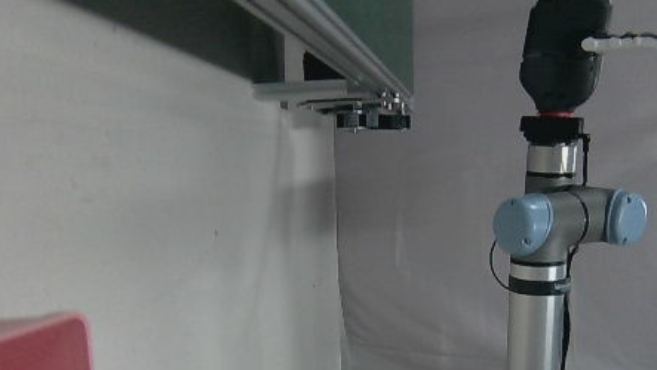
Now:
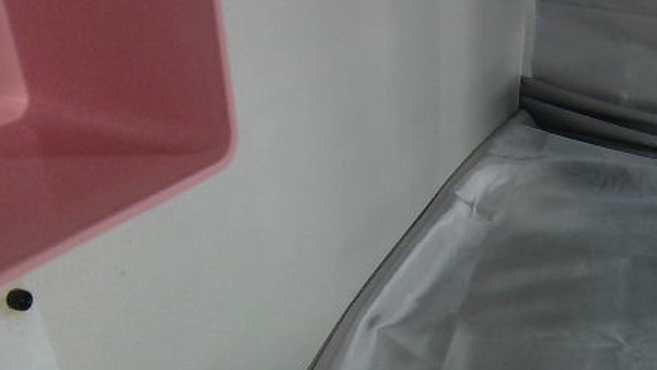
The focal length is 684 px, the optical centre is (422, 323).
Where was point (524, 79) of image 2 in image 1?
out of view
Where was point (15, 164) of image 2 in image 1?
out of view
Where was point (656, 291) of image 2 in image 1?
out of view
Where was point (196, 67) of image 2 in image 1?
out of view
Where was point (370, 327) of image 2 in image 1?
out of view
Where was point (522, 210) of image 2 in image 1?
out of view
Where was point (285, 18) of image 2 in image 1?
out of view
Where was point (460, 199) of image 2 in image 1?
out of view
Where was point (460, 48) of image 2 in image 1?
out of view
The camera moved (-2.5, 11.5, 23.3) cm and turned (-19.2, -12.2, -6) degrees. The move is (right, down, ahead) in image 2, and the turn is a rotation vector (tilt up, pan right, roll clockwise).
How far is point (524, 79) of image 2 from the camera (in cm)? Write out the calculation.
Same point in image 1: out of view, so can't triangulate
Depth by eye ≈ 126.8 cm
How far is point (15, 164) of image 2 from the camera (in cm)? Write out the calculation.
Same point in image 1: out of view, so can't triangulate
Depth by eye ≈ 26.4 cm
